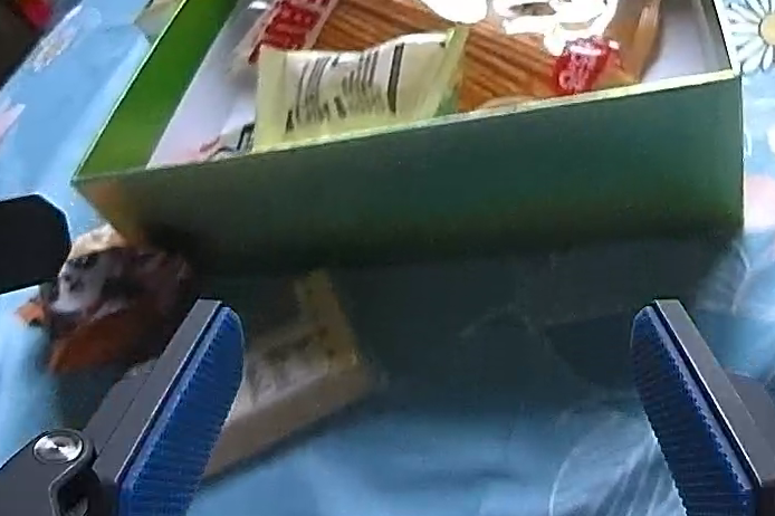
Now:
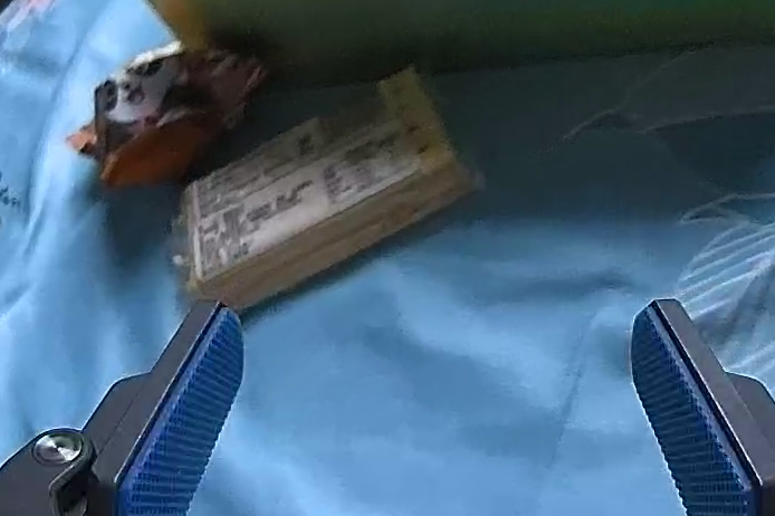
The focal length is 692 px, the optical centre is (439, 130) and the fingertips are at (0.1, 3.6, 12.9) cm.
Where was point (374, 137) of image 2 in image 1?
[290, 339]
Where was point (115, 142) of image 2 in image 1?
[60, 331]
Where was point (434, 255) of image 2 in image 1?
[346, 445]
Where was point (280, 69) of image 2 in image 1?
[206, 261]
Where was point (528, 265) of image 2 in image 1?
[427, 457]
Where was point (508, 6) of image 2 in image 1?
[408, 215]
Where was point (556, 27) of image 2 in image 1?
[454, 231]
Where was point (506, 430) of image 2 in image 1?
out of view
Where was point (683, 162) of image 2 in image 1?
[566, 361]
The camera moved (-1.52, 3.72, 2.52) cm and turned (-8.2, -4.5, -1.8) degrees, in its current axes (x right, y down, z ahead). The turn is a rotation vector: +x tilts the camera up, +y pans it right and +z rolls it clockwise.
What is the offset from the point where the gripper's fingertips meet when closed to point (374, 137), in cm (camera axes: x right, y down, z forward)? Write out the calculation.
Match in image 1: (290, 339)
Lens distortion: too large to triangulate
Depth by eye ≈ 22.9 cm
Right of the camera = (x - centre x) * depth / focal length = (374 - 439) * 22.9 / 692 = -2.2 cm
Down from the camera = (y - centre y) * depth / focal length = (137 - 130) * 22.9 / 692 = 0.2 cm
Offset = (right, down, depth) - fingertips = (-2.2, 0.2, 22.9) - (0.1, 3.6, 12.9) = (-2.3, -3.4, 10.0) cm
Between the fingers? no
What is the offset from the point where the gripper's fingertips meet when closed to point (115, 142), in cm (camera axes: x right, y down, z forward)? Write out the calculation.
Match in image 1: (60, 331)
Lens distortion: too large to triangulate
Depth by eye ≈ 24.6 cm
Right of the camera ≈ -12.5 cm
Down from the camera ≈ 0.5 cm
Offset = (right, down, depth) - fingertips = (-12.5, 0.5, 24.6) - (0.1, 3.6, 12.9) = (-12.6, -3.1, 11.7) cm
Between the fingers? no
